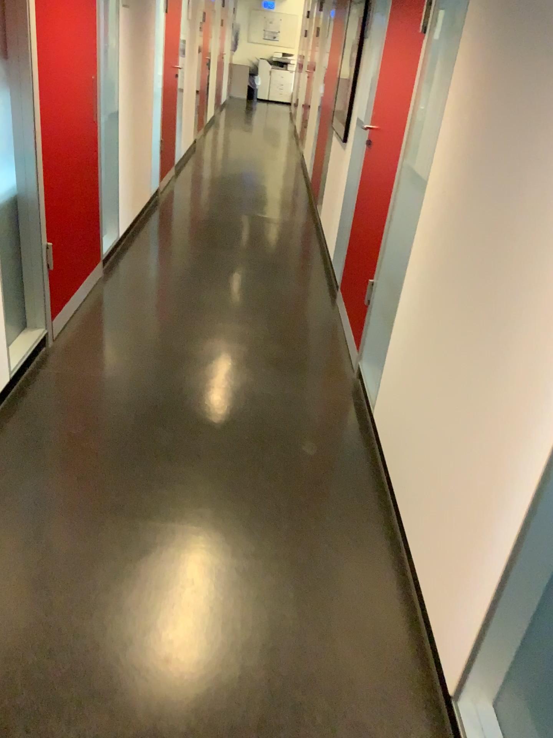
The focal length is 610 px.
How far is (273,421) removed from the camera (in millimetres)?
2615

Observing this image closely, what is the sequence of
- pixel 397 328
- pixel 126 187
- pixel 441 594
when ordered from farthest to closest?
pixel 126 187
pixel 397 328
pixel 441 594

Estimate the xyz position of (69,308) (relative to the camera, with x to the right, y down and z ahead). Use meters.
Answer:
(-1.09, -0.28, 3.23)

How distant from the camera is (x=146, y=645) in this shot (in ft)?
5.20

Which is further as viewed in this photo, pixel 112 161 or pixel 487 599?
pixel 112 161

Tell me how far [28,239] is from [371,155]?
1.72m

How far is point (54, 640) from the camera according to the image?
1.57 m

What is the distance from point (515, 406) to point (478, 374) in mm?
223

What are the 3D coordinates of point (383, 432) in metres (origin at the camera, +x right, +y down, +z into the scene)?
(0.42, 0.28, 2.36)

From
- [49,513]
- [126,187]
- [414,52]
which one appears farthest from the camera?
[126,187]

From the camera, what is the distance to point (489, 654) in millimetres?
1374

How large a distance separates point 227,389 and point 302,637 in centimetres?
132

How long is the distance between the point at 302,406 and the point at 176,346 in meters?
0.78

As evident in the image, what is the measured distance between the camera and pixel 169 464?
2.28 meters

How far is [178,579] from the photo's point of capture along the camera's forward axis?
1.80 metres

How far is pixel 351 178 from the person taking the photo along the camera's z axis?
4059 mm

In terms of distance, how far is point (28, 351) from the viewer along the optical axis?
2809 millimetres

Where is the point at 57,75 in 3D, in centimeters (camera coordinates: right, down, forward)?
(-95, -124, 266)

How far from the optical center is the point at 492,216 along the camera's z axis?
1.50 m

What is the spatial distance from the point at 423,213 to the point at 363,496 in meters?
1.03

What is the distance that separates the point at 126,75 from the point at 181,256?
1244 mm

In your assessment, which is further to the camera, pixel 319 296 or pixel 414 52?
pixel 319 296

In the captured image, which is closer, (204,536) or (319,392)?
(204,536)
